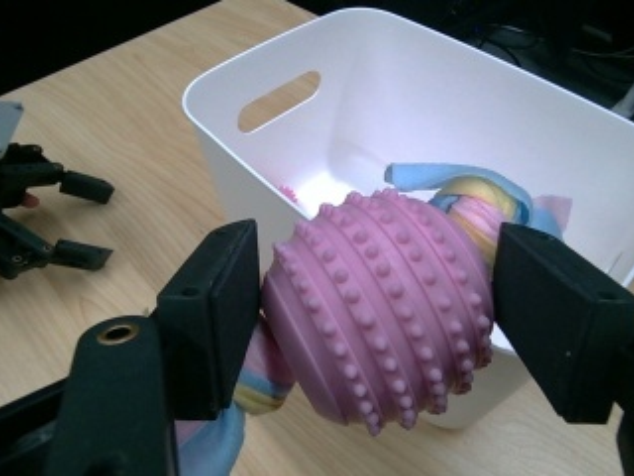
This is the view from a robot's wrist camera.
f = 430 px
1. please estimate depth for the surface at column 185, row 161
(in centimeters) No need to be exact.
~44 centimeters
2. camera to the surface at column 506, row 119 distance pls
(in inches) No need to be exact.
~12 inches
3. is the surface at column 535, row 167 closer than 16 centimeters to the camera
nope
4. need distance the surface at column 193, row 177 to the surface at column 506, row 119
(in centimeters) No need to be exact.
~29 centimeters
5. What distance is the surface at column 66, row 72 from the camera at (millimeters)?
~542 millimeters
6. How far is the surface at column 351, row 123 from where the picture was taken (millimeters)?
~398 millimeters
